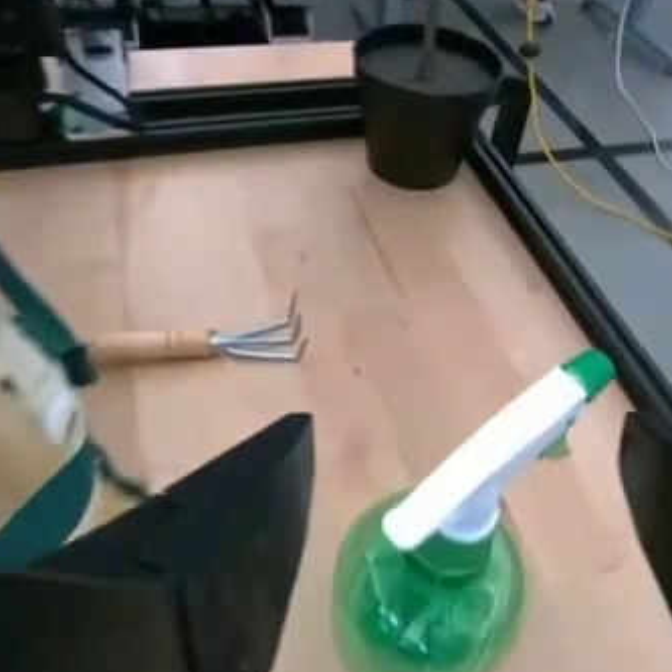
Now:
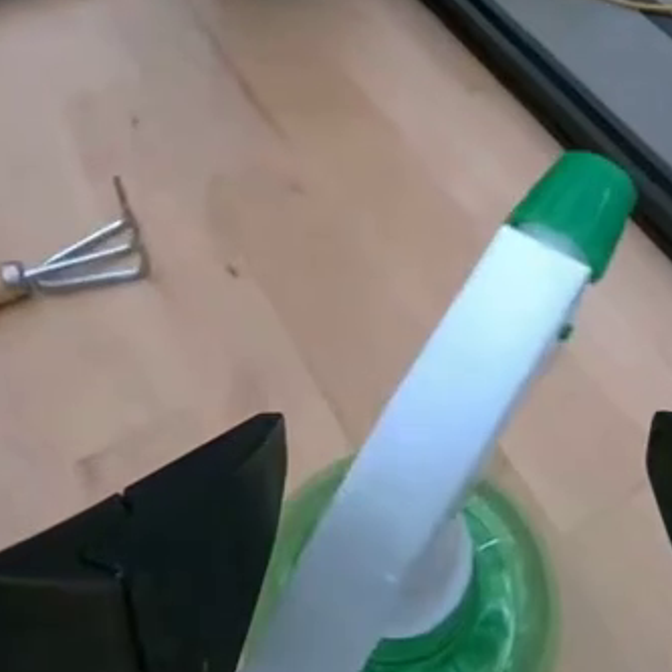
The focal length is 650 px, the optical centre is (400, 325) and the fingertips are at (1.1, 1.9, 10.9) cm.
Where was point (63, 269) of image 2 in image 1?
[246, 343]
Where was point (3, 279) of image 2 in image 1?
[208, 340]
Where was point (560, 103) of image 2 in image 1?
[592, 312]
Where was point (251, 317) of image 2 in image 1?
[364, 404]
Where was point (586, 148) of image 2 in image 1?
[605, 347]
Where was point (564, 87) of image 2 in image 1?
[597, 304]
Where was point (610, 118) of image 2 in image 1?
[624, 329]
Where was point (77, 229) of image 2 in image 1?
[256, 319]
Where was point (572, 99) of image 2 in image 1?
[600, 311]
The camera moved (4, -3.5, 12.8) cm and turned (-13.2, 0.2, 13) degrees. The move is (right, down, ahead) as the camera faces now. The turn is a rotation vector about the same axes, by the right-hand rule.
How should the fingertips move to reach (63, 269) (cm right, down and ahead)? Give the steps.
Match in image 1: (246, 343)
Lens distortion: small
Without the rotation = (246, 343) rotated by (13.2, -0.2, -13) degrees = (232, 228)
Parallax in x = 232 - 63 = 169 px
Pixels from centre = 232 - 400 = -168 px
Depth = (focal length * move right - pixels from centre * move ahead) / parallax = (650 * 4 - (-168) * 12.8) / 169 = (2600 - (-2150.4)) / 169 = 4750.4 / 169 = 28.1 cm
Right of the camera: about -14.7 cm
Down from the camera: about -2.5 cm
Offset = (right, down, depth) - fingertips = (-14.7, -2.5, 28.1) - (1.1, 1.9, 10.9) = (-15.8, -4.4, 17.2) cm
Is that point where the fingertips would close? no
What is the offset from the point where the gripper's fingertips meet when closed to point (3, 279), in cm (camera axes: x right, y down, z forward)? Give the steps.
Match in image 1: (208, 340)
Lens distortion: small
Without the rotation = (208, 340) rotated by (13.2, -0.2, -13) degrees = (194, 234)
Parallax in x = 194 - 3 = 191 px
Pixels from centre = 194 - 400 = -206 px
Depth = (focal length * move right - pixels from centre * move ahead) / parallax = (650 * 4 - (-206) * 12.8) / 191 = (2600 - (-2636.8)) / 191 = 5236.8 / 191 = 27.4 cm
Right of the camera: about -17.0 cm
Down from the camera: about -2.0 cm
Offset = (right, down, depth) - fingertips = (-17.0, -2.0, 27.4) - (1.1, 1.9, 10.9) = (-18.1, -3.9, 16.5) cm
Is that point where the fingertips would close? no
